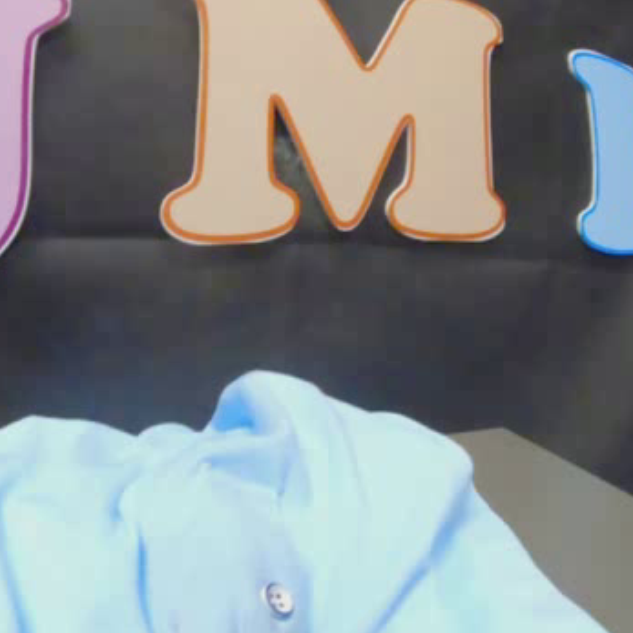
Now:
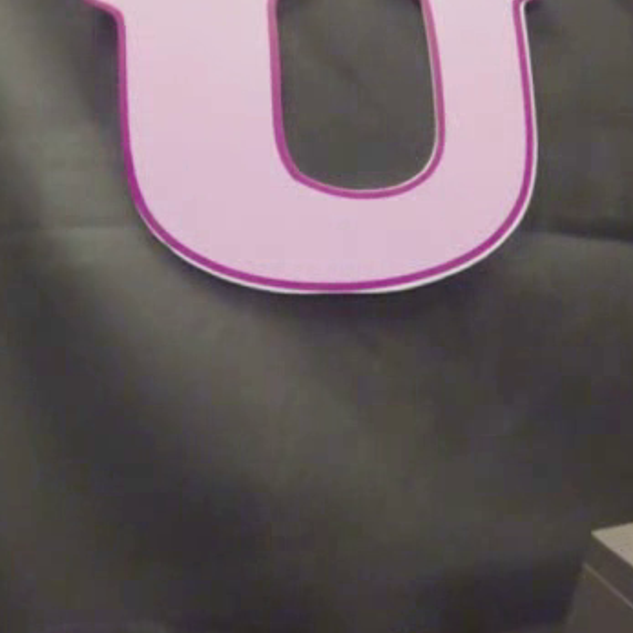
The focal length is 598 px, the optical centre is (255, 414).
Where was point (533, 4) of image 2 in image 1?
[52, 33]
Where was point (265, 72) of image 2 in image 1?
out of view
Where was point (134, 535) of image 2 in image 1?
out of view
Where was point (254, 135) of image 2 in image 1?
out of view
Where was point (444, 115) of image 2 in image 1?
out of view
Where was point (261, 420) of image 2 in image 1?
out of view
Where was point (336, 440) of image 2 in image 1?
out of view
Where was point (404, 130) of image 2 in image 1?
out of view
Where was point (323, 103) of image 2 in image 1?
out of view
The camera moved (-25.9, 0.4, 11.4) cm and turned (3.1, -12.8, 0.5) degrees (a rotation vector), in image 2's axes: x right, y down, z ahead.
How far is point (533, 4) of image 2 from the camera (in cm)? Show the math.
Same point in image 1: (52, 33)
Lens distortion: too large to triangulate
Depth: about 28.2 cm
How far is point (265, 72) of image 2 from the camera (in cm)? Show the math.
Same point in image 1: out of view, so can't triangulate
Depth: about 31.6 cm
